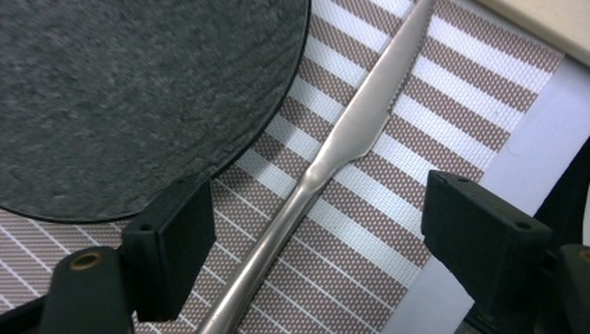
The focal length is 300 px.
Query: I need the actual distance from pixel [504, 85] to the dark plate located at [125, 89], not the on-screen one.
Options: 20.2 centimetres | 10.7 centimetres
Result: 20.2 centimetres
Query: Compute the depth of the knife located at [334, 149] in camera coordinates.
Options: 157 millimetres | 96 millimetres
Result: 157 millimetres
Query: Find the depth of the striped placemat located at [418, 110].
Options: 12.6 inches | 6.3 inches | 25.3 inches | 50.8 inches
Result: 6.3 inches
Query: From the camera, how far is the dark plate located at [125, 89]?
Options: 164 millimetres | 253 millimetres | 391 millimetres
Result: 164 millimetres
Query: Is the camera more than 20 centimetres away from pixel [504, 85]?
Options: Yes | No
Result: No
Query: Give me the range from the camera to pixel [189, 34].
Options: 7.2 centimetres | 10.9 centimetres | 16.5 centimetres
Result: 16.5 centimetres
